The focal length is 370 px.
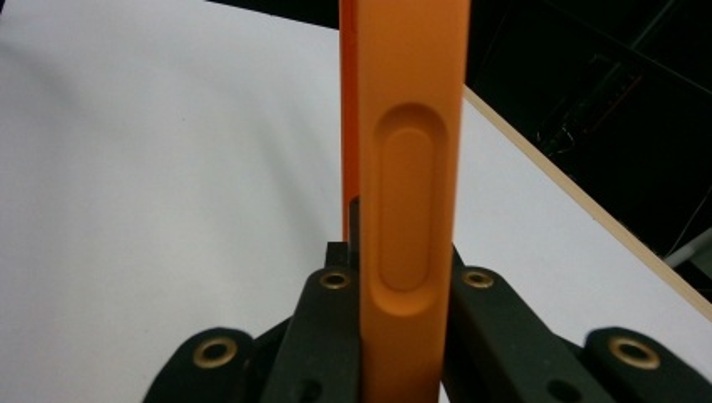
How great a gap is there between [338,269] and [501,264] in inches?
9.00

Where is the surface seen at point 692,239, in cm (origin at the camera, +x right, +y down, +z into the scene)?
(130.4, 14.9, 140.1)

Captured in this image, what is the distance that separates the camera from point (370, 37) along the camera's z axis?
0.137ft

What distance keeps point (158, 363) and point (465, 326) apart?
141 millimetres

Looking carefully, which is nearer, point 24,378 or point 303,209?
point 24,378

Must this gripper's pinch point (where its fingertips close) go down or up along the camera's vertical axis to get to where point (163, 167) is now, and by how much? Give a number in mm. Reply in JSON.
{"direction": "up", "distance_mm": 28}

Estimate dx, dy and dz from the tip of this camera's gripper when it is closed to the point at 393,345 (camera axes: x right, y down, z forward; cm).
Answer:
(-0.3, 1.6, -5.6)

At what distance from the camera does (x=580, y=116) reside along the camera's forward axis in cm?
180.3

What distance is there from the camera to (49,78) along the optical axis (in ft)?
0.825

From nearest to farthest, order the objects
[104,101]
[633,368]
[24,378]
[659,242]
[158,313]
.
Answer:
[633,368] < [24,378] < [158,313] < [104,101] < [659,242]

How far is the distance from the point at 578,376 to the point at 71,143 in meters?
0.269

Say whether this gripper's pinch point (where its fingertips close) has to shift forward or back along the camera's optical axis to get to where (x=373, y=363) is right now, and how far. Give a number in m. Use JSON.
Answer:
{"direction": "back", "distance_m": 0.055}

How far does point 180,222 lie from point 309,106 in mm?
186

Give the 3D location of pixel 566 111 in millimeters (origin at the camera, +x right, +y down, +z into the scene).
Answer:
(1023, -431, 1755)

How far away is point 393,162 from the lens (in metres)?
0.047

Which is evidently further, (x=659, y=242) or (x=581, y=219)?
(x=659, y=242)

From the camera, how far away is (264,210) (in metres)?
0.233

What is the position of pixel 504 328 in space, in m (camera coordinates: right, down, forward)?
(0.024, 0.020, 0.058)

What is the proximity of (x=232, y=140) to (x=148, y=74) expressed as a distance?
99 mm

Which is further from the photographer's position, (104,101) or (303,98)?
(303,98)

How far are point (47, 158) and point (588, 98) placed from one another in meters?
2.069

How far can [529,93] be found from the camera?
1.496 metres

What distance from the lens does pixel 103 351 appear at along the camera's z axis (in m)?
0.147

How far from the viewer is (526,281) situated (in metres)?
0.273

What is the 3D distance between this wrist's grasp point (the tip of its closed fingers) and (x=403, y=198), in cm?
6.3

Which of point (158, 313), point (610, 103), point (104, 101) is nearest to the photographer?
point (158, 313)

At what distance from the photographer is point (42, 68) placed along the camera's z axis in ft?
0.842
